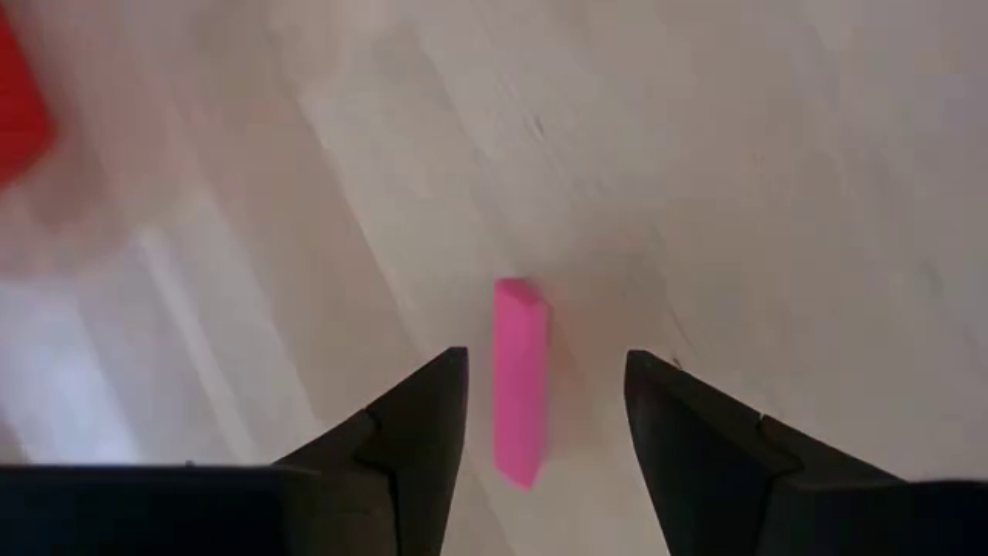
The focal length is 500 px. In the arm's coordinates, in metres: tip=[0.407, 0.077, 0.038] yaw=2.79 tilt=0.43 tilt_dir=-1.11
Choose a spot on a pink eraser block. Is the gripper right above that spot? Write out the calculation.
Pink eraser block: at (519, 306)
Going straight down, the gripper lands at: (577, 340)
Error right in the image ~ -0.015 m
Error up in the image ~ 0.010 m
Image right, in the arm's axes = (cos(yaw), sin(yaw)) = (cos(2.79), sin(2.79)) = (-0.939, 0.344)
Image up, in the arm's axes = (-sin(yaw), cos(yaw)) = (-0.344, -0.939)
Move = error right * image right + error up * image up = -0.015 * (-0.939, 0.344) + 0.010 * (-0.344, -0.939) = (0.011, -0.015) m
Target = tip + move = (0.407, 0.077) + (0.011, -0.015) = (0.418, 0.062) m
Length of the move = sqrt(0.011**2 + (-0.015)**2) = 0.019 m
Lined up (within 0.02 m)? 0.019 < 0.02, so yes
